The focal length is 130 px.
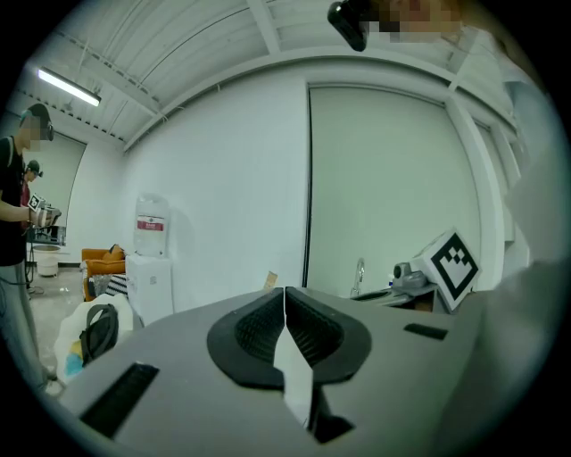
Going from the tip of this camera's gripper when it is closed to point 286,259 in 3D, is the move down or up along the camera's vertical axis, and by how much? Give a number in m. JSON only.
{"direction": "down", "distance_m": 0.115}

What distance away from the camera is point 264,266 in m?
0.686

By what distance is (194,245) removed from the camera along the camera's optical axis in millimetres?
839

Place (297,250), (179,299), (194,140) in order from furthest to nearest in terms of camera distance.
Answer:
1. (194,140)
2. (179,299)
3. (297,250)

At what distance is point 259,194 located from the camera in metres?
0.748

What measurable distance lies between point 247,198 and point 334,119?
911mm

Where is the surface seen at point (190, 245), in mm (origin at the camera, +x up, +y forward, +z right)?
(-145, 848, -680)

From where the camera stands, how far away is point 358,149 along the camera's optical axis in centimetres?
78.8

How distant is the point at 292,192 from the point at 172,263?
108.2 cm

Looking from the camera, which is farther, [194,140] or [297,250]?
[194,140]

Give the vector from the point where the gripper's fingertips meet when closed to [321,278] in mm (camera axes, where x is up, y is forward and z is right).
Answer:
(-254, 636, 207)

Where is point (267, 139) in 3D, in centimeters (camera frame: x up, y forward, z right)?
(56.2, 78.7, -11.6)

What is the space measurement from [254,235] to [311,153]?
0.672 meters

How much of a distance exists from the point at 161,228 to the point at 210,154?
0.679 m

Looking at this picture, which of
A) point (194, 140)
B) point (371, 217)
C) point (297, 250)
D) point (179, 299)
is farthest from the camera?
point (194, 140)

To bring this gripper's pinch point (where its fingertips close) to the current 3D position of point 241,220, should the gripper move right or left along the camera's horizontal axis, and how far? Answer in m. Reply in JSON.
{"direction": "left", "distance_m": 0.261}

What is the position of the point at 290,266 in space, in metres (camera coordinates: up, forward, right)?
(-0.203, 0.653, 0.026)

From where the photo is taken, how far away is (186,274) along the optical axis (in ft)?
2.721

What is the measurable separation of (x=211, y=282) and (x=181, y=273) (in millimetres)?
329

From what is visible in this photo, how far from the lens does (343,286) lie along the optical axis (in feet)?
2.325

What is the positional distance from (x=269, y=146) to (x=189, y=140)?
0.963m

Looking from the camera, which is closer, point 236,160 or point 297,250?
point 297,250

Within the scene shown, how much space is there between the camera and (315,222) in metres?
0.801

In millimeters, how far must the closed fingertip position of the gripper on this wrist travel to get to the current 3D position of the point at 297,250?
550

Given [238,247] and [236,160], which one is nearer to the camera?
[238,247]

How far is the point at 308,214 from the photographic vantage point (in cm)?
80.9

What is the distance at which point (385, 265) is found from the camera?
666 mm
